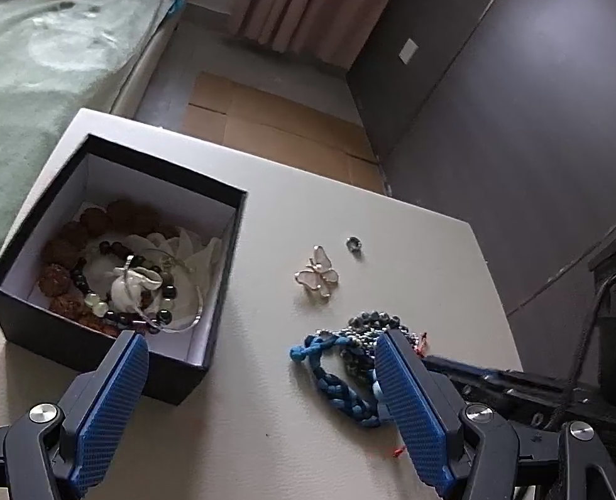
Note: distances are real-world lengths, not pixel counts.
> Distance, pixel (497, 370) to pixel (29, 200)?
~33.3 cm
> Give the depth of pixel (57, 392) relative to the camera.
~15.5 cm
> Distance of pixel (124, 208) from the lens?
~22.0 cm
> Estimate depth: pixel (29, 200).
~20.7 cm
> From the camera's point of view, which is nearer: pixel (340, 117) or pixel (497, 370)?
pixel (497, 370)
> Find the distance between pixel (57, 392) and pixel (239, 260).
~15.0 cm
> Depth-wise, which is further back, pixel (577, 249) or pixel (239, 260)?
pixel (577, 249)
> how far is pixel (124, 208) from pixel (577, 249) in real life
~73.7 cm
